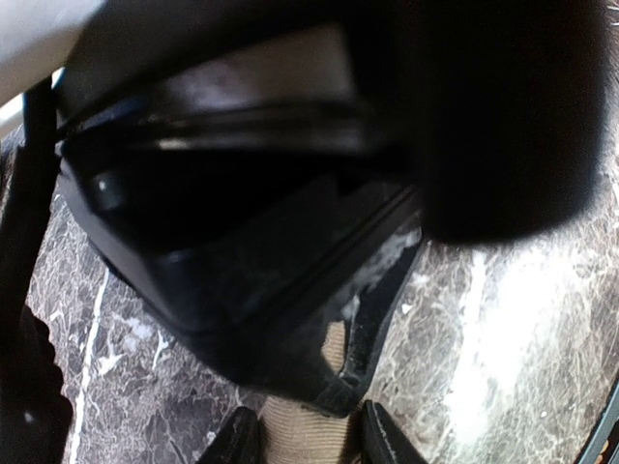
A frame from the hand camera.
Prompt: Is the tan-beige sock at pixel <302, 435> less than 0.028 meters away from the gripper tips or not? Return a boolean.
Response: true

